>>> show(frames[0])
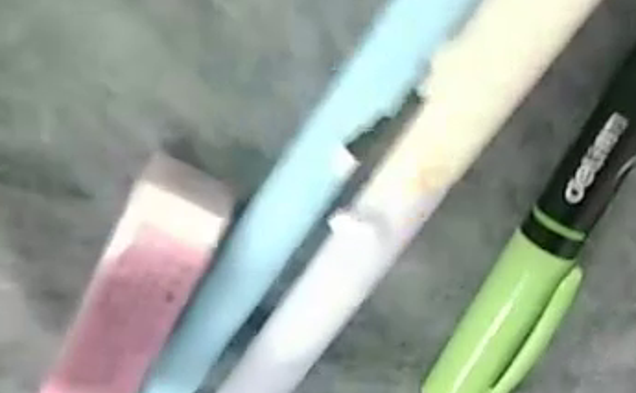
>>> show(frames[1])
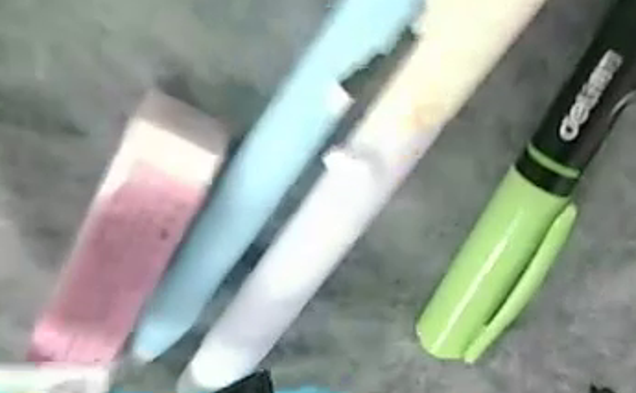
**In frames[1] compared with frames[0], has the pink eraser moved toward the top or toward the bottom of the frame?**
toward the top

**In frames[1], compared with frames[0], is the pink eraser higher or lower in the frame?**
higher

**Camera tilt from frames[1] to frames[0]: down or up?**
up

